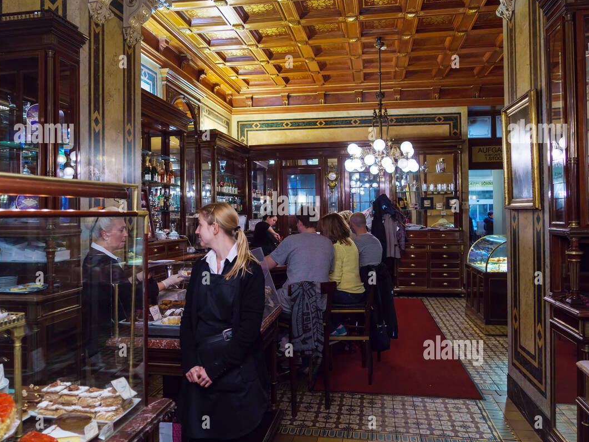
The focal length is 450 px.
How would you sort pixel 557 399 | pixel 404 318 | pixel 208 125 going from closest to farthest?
pixel 557 399 < pixel 404 318 < pixel 208 125

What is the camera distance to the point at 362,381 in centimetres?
447

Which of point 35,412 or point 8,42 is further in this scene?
point 8,42

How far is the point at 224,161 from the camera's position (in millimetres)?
9005

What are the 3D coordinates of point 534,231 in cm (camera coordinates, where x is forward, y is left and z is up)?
(344, -184, -8)

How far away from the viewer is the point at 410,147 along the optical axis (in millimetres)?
7906

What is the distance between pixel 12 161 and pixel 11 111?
0.39m

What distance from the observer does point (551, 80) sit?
309cm

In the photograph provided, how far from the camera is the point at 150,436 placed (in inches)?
63.7

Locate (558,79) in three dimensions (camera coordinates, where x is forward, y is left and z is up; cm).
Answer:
(294, -171, 91)

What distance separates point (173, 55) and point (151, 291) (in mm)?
5580

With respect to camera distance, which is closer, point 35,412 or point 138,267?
point 35,412

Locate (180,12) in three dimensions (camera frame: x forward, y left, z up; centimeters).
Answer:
(642, 162, 296)

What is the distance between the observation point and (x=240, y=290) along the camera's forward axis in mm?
2410

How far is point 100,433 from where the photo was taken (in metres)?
1.41

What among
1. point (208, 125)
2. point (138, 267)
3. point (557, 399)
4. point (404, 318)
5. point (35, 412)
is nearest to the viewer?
point (35, 412)

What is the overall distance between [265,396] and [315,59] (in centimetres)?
708

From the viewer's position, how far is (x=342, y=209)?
33.6 ft

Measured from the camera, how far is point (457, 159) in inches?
385

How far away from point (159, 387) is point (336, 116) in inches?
310

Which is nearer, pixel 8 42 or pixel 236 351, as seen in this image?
pixel 236 351

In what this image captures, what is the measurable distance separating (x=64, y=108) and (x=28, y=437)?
3.01m

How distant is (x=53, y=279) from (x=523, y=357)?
3543 millimetres
